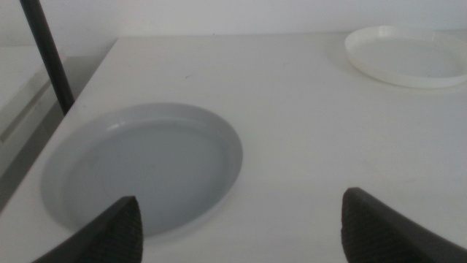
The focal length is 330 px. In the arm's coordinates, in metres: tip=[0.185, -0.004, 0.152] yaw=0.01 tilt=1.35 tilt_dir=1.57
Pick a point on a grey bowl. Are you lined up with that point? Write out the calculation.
Grey bowl: pixel (142, 167)
Spot straight below the gripper: below the picture
Error right in the picture ~ -0.094 m
Error up in the picture ~ 0.173 m
Picture right, in the arm's axes = (cos(yaw), sin(yaw)) = (cos(0.01), sin(0.01)) = (1.000, 0.010)
Picture up, in the arm's axes = (-sin(yaw), cos(yaw)) = (-0.010, 1.000)
Move = error right * picture right + error up * picture up = -0.094 * (1.000, 0.010) + 0.173 * (-0.010, 1.000) = (-0.096, 0.172) m
Target = tip + move = (0.185, -0.004) + (-0.096, 0.172) = (0.089, 0.168) m
Length of the move = sqrt((-0.096)**2 + 0.172**2) = 0.197 m
Lined up (within 0.02 m)? 0.197 >= 0.02, so no
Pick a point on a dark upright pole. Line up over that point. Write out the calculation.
Dark upright pole: pixel (47, 54)
Spot straight below the gripper: below the picture
Error right in the picture ~ -0.218 m
Error up in the picture ~ 0.297 m
Picture right, in the arm's axes = (cos(yaw), sin(yaw)) = (cos(0.01), sin(0.01)) = (1.000, 0.010)
Picture up, in the arm's axes = (-sin(yaw), cos(yaw)) = (-0.010, 1.000)
Move = error right * picture right + error up * picture up = -0.218 * (1.000, 0.010) + 0.297 * (-0.010, 1.000) = (-0.221, 0.295) m
Target = tip + move = (0.185, -0.004) + (-0.221, 0.295) = (-0.036, 0.291) m
Length of the move = sqrt((-0.221)**2 + 0.295**2) = 0.369 m
Lined up already (within 0.02 m)? 0.369 >= 0.02, so no
